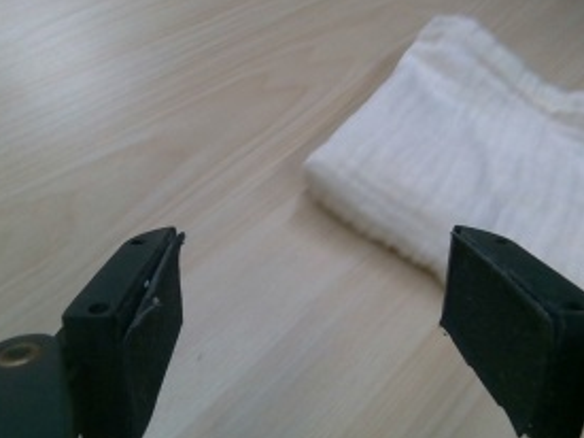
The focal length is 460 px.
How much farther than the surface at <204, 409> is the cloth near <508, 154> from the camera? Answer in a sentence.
Along the optical axis, the cloth near <508, 154> lies beyond the surface at <204, 409> by 3.5 inches.
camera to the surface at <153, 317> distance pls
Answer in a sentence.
Measured from the camera, the surface at <153, 317> is 3.1 inches away.
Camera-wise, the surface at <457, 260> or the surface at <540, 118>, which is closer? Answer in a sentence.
Looking at the surface at <457, 260> and the surface at <540, 118>, the camera sits closer to the surface at <457, 260>.
